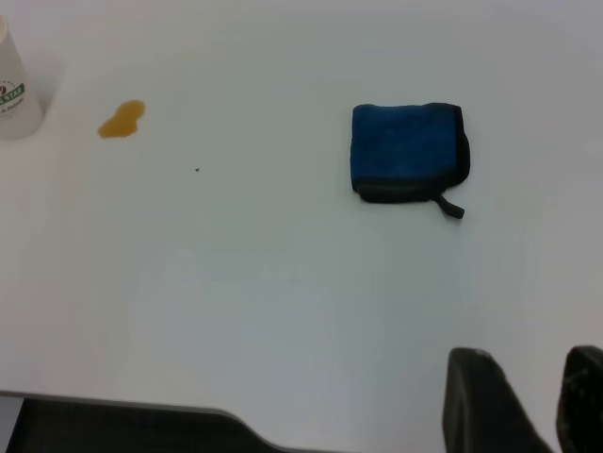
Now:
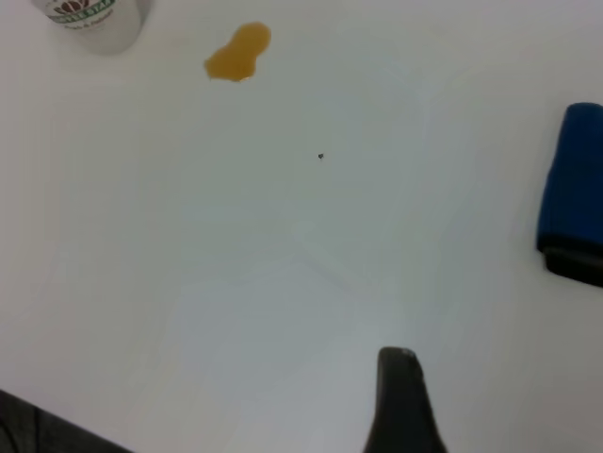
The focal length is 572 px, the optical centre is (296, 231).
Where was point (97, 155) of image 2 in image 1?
[20, 203]
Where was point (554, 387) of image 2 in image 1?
[386, 267]
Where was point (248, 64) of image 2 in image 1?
[131, 125]
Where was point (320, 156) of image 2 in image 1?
[197, 169]
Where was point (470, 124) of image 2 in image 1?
[294, 131]
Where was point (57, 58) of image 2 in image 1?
out of view
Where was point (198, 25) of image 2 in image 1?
[88, 108]
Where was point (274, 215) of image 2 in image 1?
[170, 212]
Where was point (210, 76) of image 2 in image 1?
[103, 137]
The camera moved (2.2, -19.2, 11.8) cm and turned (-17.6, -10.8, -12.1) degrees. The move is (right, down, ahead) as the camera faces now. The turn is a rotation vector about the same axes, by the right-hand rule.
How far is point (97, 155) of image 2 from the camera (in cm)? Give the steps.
In image 1: (20, 203)
Lens distortion: small
Without the rotation = (20, 203) rotated by (17.6, 10.8, 12.1) degrees = (158, -21)
Disparity in y = -21 - 155 = -176 px
Pixels from centre = -21 - 231 = -252 px
Depth = (focal length * move down - pixels from centre * move ahead) / disparity = (572 * (-19.2) - (-252) * 11.8) / (-176) = (-10982.4 - (-2973.6)) / (-176) = -8008.8 / (-176) = 45.5 cm
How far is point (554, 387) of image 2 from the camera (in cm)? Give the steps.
In image 1: (386, 267)
Lens distortion: small
Without the rotation = (386, 267) rotated by (17.6, 10.8, 12.1) degrees = (514, 119)
Disparity in y = 119 - 387 = -268 px
Pixels from centre = 119 - 231 = -112 px
Depth = (focal length * move down - pixels from centre * move ahead) / disparity = (572 * (-19.2) - (-112) * 11.8) / (-268) = (-10982.4 - (-1321.6)) / (-268) = -9660.8 / (-268) = 36.0 cm
